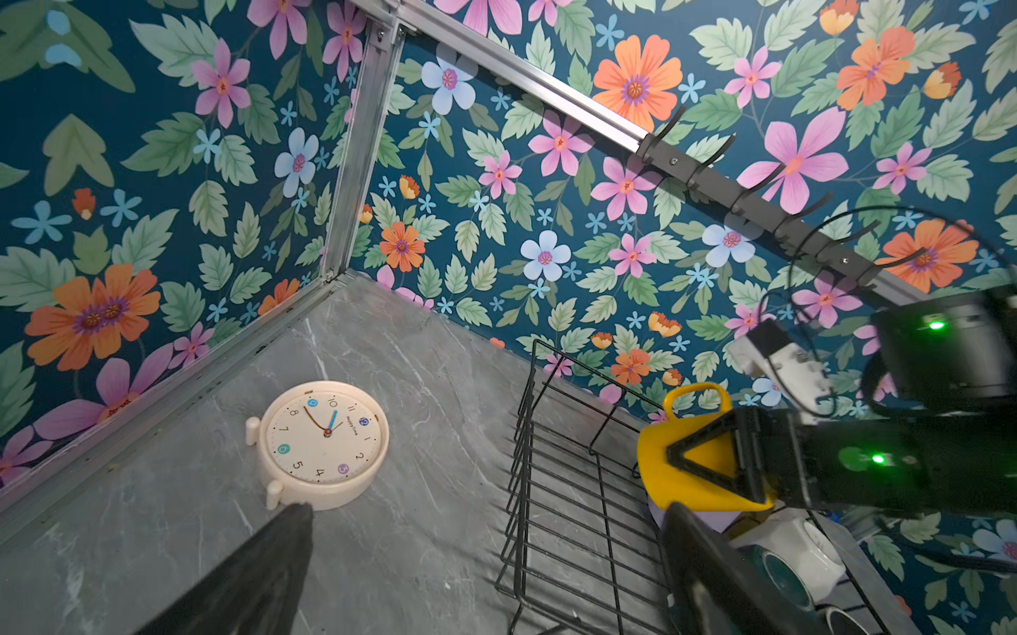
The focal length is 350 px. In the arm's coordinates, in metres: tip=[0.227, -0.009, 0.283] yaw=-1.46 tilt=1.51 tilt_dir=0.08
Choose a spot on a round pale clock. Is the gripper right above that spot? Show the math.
Round pale clock: at (319, 435)
Spot straight below the gripper: below the image
Gap right in the image ≈ -0.074 m
Gap up in the image ≈ 0.205 m
Image right, in the arm's axes = (cos(yaw), sin(yaw)) = (cos(-1.46), sin(-1.46)) = (0.111, -0.994)
Image up, in the arm's axes = (-sin(yaw), cos(yaw)) = (0.994, 0.111)
Move = gap right × image right + gap up × image up = -0.074 × (0.111, -0.994) + 0.205 × (0.994, 0.111) = (0.196, 0.096) m
Goal = tip + move = (0.227, -0.009) + (0.196, 0.096) = (0.423, 0.087) m
Length of the move = √(0.196² + 0.096²) = 0.218 m
Lined up (within 0.02 m)? 0.218 ≥ 0.02, so no
